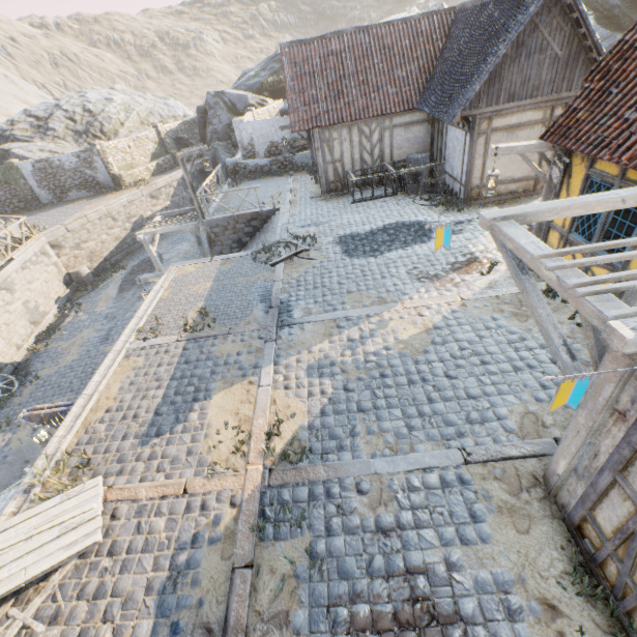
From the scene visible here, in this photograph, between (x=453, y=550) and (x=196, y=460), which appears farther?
(x=196, y=460)

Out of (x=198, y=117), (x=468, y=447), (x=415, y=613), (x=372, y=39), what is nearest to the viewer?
(x=415, y=613)

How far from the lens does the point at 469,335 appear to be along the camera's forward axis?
728 centimetres

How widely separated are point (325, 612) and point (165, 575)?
2283mm

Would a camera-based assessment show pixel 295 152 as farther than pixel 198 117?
No

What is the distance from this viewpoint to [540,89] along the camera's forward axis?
10623mm

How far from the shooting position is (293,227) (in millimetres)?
13787

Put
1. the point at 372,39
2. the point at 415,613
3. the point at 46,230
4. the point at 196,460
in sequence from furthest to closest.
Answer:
the point at 46,230, the point at 372,39, the point at 196,460, the point at 415,613

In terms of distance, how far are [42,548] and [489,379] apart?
25.8ft

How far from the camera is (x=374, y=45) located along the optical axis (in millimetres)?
14734

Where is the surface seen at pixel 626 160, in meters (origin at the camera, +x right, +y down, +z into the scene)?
(5.17, -2.66, 5.67)

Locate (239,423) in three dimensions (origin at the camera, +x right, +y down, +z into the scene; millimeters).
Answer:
(-1525, 2025, 6365)

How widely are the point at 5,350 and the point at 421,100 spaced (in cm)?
2084

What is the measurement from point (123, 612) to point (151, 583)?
40cm

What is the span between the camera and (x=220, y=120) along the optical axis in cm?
2791

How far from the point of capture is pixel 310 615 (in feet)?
13.0

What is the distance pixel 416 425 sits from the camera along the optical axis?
5.75 meters

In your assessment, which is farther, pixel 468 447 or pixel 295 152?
pixel 295 152

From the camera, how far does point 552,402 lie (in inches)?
120

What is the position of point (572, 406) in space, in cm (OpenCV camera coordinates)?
(235, 82, 309)

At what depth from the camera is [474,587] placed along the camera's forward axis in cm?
394

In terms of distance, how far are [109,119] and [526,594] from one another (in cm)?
4012

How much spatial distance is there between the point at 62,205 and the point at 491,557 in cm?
3103
